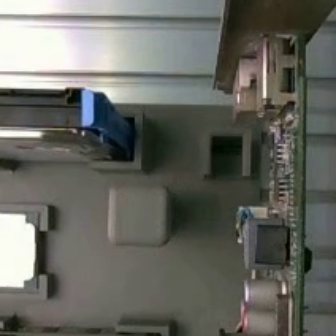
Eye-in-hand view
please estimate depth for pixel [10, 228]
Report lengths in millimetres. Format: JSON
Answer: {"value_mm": 429}
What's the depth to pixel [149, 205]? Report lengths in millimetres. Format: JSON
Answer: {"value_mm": 298}
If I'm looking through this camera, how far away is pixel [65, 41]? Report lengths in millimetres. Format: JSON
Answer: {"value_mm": 459}
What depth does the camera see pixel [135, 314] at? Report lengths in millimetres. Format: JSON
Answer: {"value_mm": 434}
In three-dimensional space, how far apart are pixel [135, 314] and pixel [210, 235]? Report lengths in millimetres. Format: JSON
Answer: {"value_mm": 77}
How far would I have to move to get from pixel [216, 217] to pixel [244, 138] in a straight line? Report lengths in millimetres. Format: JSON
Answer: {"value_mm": 66}
